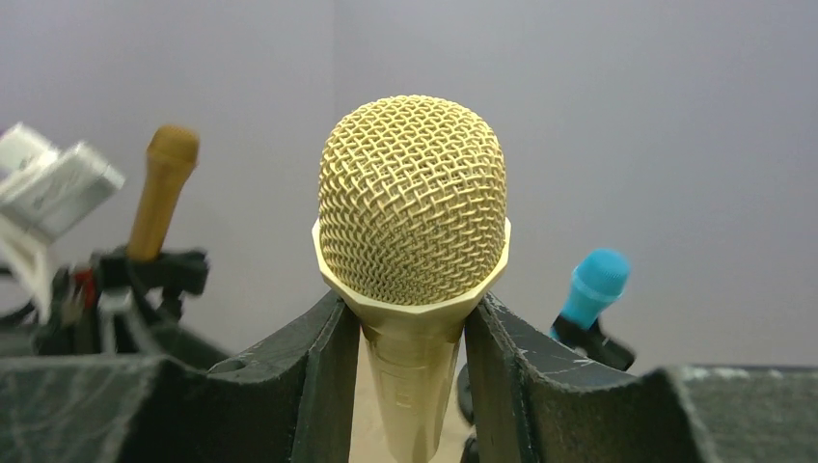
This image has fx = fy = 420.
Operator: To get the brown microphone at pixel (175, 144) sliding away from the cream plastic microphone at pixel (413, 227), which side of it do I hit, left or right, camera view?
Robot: Right
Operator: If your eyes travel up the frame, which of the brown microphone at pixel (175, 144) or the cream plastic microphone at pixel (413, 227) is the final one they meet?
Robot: The brown microphone
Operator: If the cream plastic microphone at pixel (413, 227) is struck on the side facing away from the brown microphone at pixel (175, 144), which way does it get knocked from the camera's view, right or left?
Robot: Left
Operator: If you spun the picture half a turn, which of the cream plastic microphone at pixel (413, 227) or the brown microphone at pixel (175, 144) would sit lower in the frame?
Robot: The brown microphone
